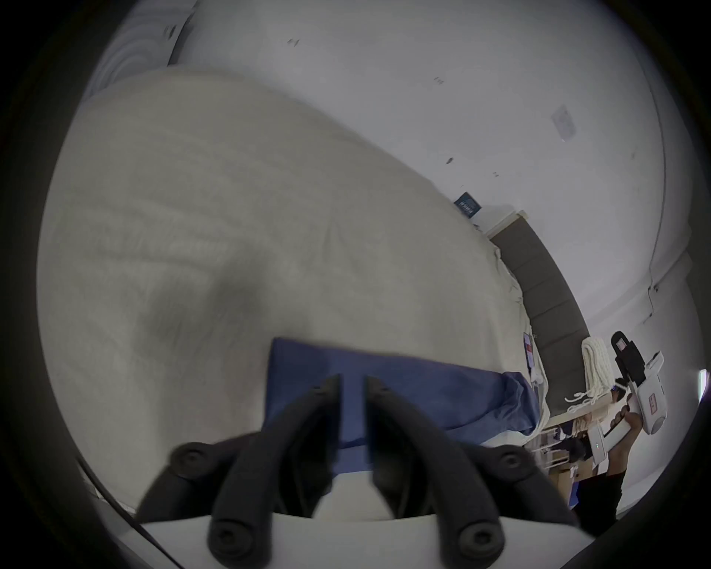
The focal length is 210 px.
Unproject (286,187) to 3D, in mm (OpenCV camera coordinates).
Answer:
(-109, -153, 294)

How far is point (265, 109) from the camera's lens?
16.42 inches

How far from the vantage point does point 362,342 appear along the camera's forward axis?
0.243 metres

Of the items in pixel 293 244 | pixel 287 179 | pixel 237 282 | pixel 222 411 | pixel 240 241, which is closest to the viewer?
pixel 222 411

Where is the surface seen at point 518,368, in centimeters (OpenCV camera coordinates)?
(55.2, 28.2, 53.9)

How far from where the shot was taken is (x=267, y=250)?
225 millimetres

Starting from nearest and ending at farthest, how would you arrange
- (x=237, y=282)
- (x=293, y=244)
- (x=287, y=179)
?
(x=237, y=282)
(x=293, y=244)
(x=287, y=179)

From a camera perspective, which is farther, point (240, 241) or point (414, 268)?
point (414, 268)

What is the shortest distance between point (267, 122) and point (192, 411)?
567 millimetres

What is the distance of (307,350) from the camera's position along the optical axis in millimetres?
194

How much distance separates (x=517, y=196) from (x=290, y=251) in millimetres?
1478

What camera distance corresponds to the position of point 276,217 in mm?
256

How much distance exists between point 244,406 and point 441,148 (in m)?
1.225

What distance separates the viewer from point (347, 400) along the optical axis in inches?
7.31

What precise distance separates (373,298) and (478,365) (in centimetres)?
30.7

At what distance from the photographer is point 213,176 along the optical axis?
222 millimetres

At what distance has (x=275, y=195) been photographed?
0.897 feet

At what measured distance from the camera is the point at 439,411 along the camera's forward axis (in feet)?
0.837

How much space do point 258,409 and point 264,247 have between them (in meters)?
0.170

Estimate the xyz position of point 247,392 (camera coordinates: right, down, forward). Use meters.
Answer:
(-0.091, 0.090, 0.146)

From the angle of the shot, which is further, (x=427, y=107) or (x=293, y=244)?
(x=427, y=107)

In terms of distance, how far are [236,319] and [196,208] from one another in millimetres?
146

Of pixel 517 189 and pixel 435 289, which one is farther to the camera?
pixel 517 189
